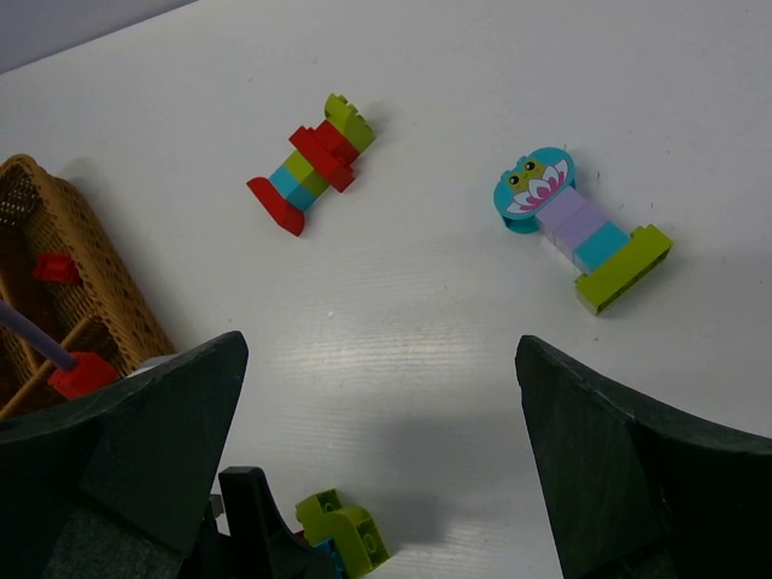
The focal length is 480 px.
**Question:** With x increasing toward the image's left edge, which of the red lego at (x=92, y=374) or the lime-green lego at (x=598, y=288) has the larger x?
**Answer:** the red lego

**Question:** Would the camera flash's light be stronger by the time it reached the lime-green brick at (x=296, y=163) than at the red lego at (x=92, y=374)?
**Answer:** no

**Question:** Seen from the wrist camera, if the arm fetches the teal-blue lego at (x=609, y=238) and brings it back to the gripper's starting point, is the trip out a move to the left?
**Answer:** no

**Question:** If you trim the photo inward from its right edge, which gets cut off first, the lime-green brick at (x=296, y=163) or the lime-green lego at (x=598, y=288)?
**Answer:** the lime-green lego

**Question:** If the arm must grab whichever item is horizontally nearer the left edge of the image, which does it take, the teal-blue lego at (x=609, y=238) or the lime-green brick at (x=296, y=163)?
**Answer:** the lime-green brick

